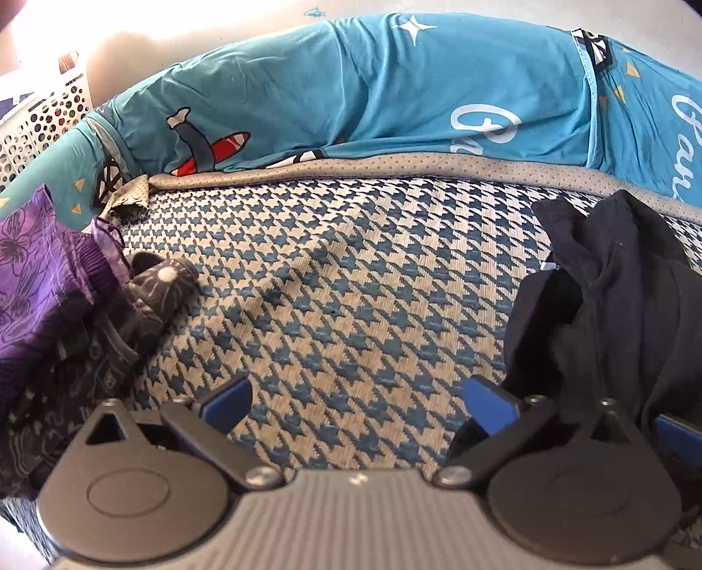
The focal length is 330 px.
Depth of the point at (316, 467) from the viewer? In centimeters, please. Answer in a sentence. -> The camera is 16.9 centimetres from the point at (316, 467).
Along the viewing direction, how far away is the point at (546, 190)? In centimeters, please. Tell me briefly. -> Somewhere near 28.4 centimetres.
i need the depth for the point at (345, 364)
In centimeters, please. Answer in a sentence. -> I'd estimate 20.7 centimetres.
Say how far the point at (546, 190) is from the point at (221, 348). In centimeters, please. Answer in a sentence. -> The distance is about 33.5 centimetres.
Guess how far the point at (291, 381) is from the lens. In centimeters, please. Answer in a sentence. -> The camera is 20.4 centimetres from the point at (291, 381).
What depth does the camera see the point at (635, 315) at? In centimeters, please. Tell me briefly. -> About 11.6 centimetres from the camera.
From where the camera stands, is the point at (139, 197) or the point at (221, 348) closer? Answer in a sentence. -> The point at (221, 348) is nearer the lens.
